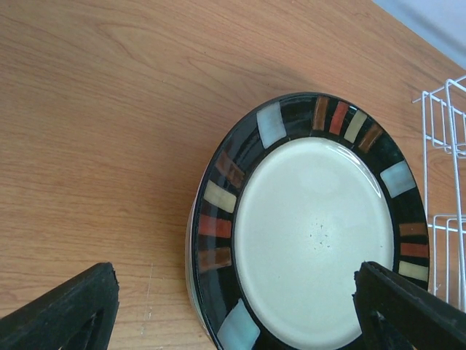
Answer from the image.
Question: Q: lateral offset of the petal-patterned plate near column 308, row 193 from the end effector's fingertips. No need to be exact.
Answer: For the petal-patterned plate near column 308, row 193: 6 centimetres right.

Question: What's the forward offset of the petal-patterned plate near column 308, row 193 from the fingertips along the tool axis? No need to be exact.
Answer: 13 centimetres in the pointing direction.

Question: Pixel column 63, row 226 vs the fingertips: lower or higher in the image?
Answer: Pixel column 63, row 226 is higher in the image.

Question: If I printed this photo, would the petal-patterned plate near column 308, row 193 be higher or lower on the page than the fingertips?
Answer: The petal-patterned plate near column 308, row 193 is higher in the photo.

